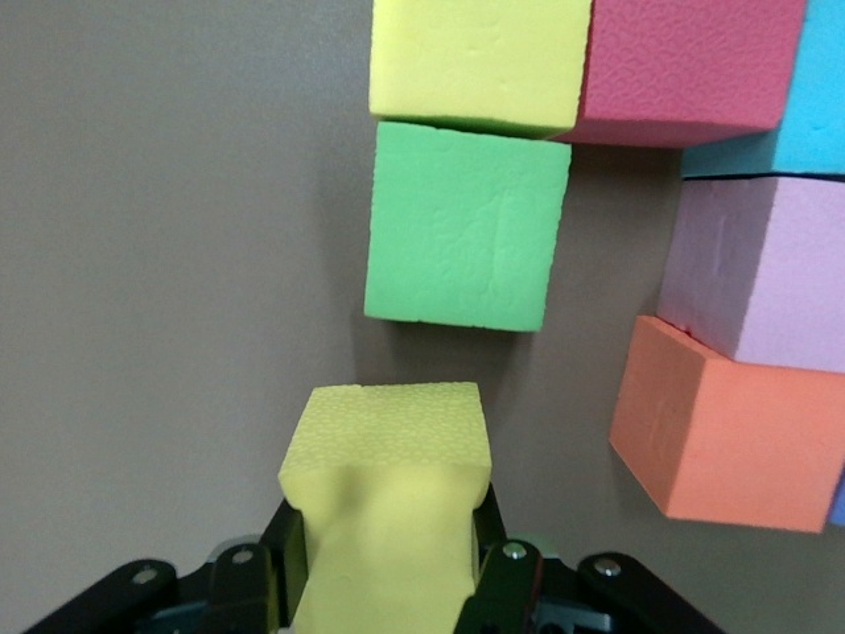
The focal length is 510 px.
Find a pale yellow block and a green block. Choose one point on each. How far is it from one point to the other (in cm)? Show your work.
Pale yellow block: pixel (470, 65), depth ≈ 14.7 cm
Green block: pixel (468, 205), depth ≈ 15.8 cm
Difference across the image ≈ 3.9 cm
Depth difference = 15.8 − 14.7 = 1.1 cm
Straight-line distance = √(difference across the image² + depth difference²) = √(3.9² + 1.1²) = 4.1 cm
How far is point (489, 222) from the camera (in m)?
0.159
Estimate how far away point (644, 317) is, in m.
0.227
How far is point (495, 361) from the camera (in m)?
0.234
